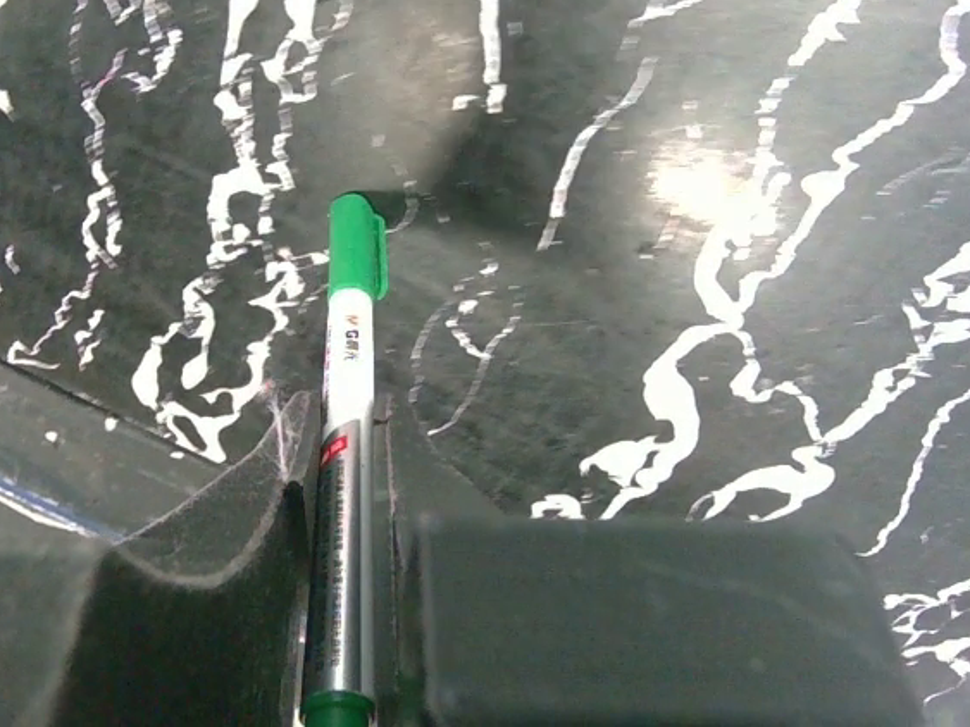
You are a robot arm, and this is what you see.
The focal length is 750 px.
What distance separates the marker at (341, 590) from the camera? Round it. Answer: approx. 11 cm
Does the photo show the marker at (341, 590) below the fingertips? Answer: yes
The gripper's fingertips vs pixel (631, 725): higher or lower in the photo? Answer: higher
